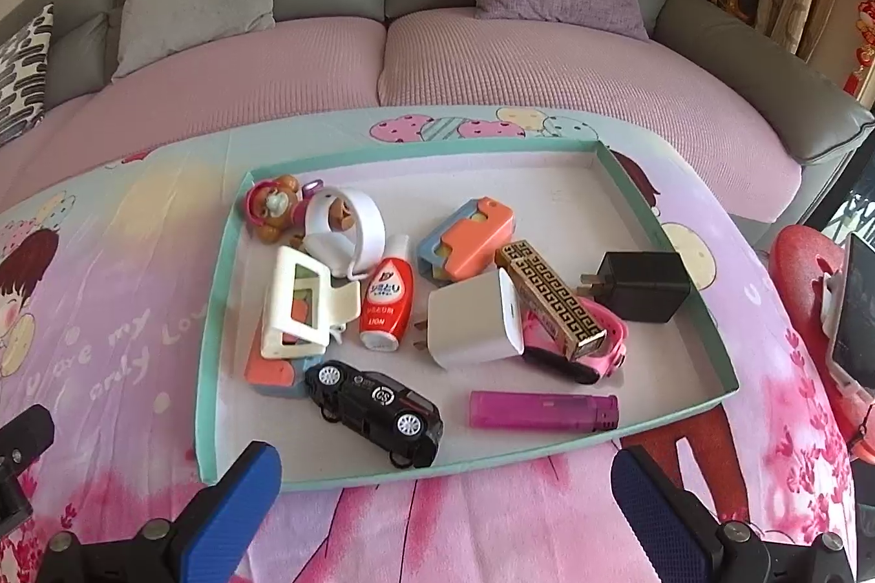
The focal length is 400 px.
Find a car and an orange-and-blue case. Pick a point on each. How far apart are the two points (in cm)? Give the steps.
Car: pixel (374, 402), depth ~ 17.6 cm
Orange-and-blue case: pixel (470, 238), depth ~ 23.8 cm
Offset in the image plane ~ 10.1 cm
Depth offset = 23.8 - 17.6 = 6.2 cm
Straight-line distance = sqrt(offset in the image plane**2 + depth offset**2) = sqrt(10.1**2 + 6.2**2) = 11.9 cm
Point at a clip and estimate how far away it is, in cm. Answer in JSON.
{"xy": [301, 304], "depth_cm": 21.3}
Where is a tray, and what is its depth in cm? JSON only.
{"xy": [209, 325], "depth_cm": 20.0}
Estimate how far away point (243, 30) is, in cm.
56.5
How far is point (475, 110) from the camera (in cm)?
37.3
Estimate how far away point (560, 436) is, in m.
0.199
